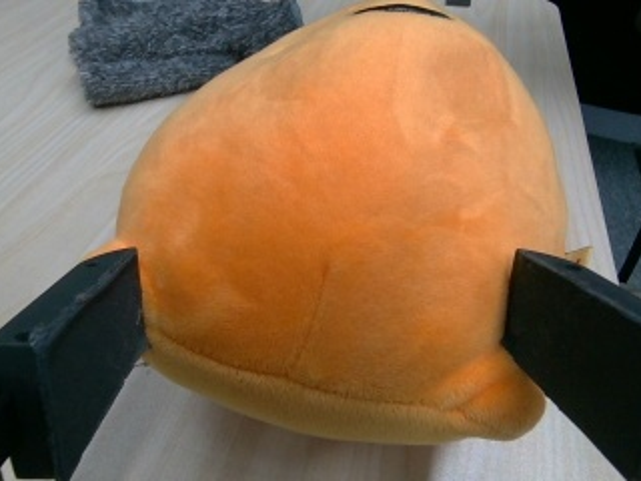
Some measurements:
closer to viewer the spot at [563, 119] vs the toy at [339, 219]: The toy at [339, 219]
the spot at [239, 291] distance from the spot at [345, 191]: 2.8 cm
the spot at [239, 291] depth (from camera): 8.4 cm
